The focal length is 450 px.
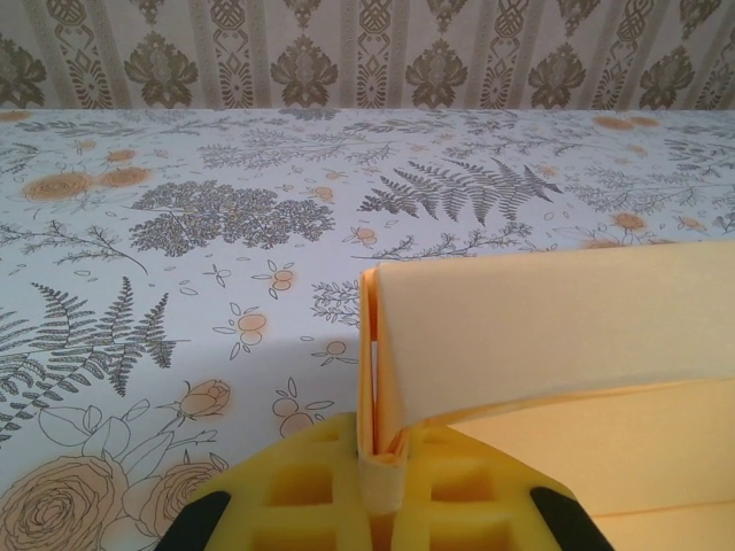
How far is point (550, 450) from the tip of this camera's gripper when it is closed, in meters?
0.061

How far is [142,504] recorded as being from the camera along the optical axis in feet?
0.476

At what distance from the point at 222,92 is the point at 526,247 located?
14.11 inches

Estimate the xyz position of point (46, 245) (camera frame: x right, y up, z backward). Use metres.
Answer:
(-0.184, 0.018, -0.250)

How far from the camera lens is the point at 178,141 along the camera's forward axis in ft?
1.206

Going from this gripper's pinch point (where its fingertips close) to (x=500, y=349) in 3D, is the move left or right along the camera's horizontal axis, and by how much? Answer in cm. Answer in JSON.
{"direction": "right", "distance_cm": 1.8}

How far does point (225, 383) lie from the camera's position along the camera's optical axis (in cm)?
18.4

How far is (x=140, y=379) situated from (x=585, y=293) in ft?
0.571

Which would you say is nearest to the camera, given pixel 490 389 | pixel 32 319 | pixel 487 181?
pixel 490 389

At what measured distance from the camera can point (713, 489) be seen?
14.2 cm

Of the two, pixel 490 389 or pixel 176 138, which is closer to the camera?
pixel 490 389

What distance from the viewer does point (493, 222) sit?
295mm

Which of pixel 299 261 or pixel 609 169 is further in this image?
pixel 609 169

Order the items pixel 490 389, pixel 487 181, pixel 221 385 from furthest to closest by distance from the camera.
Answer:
1. pixel 487 181
2. pixel 221 385
3. pixel 490 389

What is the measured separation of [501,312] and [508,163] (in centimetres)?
32.4

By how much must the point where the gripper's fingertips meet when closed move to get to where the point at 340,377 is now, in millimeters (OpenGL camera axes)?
(-15, -8, -96)

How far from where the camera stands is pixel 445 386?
0.065 metres

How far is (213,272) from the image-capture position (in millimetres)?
239

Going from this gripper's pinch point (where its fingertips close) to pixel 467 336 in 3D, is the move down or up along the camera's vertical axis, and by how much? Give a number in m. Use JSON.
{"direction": "up", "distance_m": 0.025}

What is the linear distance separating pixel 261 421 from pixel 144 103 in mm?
418

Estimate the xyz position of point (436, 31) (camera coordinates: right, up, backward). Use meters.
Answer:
(0.067, 0.252, -0.457)

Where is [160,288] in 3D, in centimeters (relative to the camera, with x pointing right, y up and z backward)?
(-10.8, -0.6, -22.7)

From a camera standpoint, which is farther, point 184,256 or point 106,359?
point 184,256

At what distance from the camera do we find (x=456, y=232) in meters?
0.283

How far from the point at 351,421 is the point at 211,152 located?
1.062 ft

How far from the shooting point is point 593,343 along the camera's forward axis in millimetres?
69

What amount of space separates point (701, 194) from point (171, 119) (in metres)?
0.450
